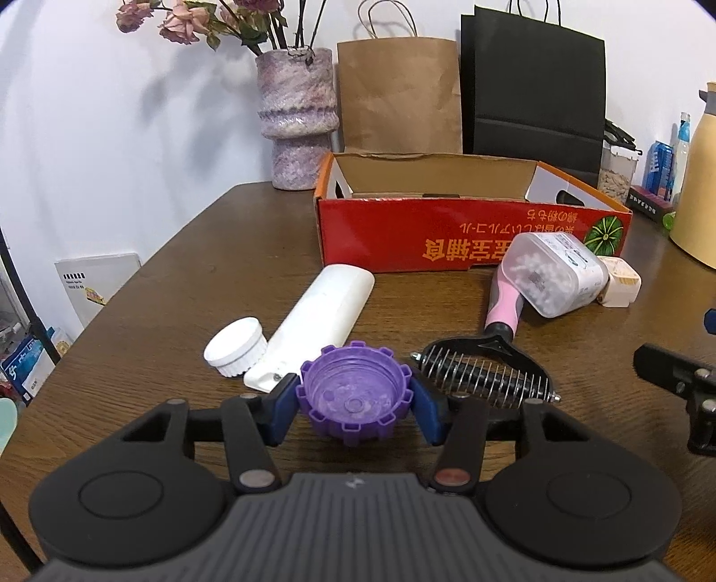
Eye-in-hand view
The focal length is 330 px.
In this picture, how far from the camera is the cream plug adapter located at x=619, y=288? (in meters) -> 0.229 m.
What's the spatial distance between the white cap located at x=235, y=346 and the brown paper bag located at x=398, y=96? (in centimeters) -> 48.5 cm.
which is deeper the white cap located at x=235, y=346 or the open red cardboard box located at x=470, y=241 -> The open red cardboard box.
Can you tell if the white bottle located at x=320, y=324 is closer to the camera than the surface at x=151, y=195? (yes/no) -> Yes.
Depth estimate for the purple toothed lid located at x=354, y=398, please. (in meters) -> 0.147 m.
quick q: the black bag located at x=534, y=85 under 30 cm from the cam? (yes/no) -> No.
